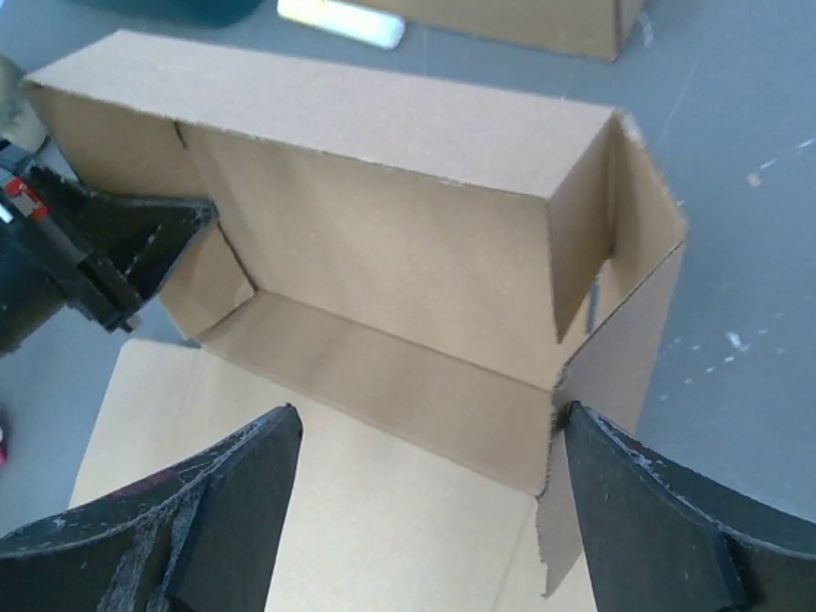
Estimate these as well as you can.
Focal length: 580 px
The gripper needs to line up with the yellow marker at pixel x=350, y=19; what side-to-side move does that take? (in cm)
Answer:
6.8 cm left
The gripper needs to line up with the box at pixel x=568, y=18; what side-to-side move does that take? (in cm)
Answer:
8.1 cm right
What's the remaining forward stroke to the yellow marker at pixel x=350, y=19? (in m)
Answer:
approximately 0.387 m
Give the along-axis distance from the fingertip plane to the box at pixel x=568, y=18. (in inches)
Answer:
approximately 11.8 in
